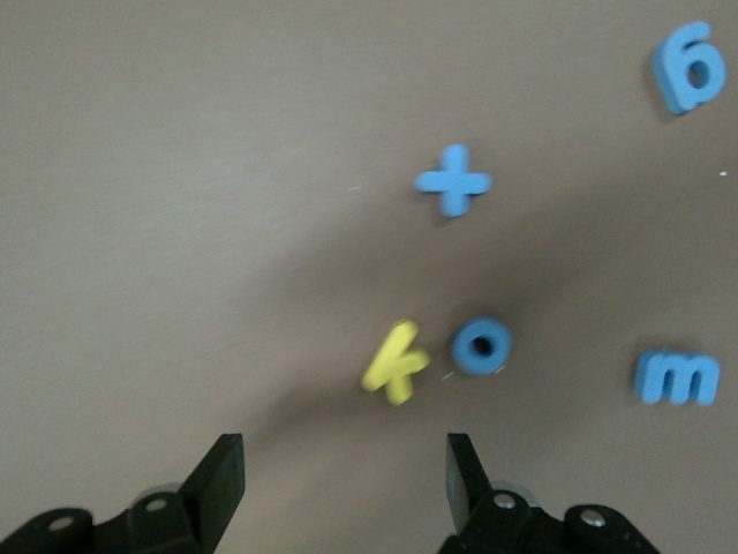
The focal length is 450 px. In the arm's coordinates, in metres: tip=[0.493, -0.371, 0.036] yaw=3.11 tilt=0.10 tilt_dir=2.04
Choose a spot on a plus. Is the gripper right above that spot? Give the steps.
Plus: pixel (454, 184)
Where the gripper would land: (345, 397)
Error right in the image ~ 0.050 m
Error up in the image ~ 0.097 m
Image right, in the arm's axes = (cos(yaw), sin(yaw)) = (cos(3.11), sin(3.11)) = (-1.000, 0.032)
Image up, in the arm's axes = (-sin(yaw), cos(yaw)) = (-0.032, -1.000)
Move = error right * image right + error up * image up = 0.050 * (-1.000, 0.032) + 0.097 * (-0.032, -1.000) = (-0.053, -0.095) m
New position = tip + move = (0.493, -0.371) + (-0.053, -0.095) = (0.440, -0.466) m
Distance to move = sqrt((-0.053)**2 + (-0.095)**2) = 0.109 m
Lined up (within 0.02 m)? 0.109 >= 0.02, so no
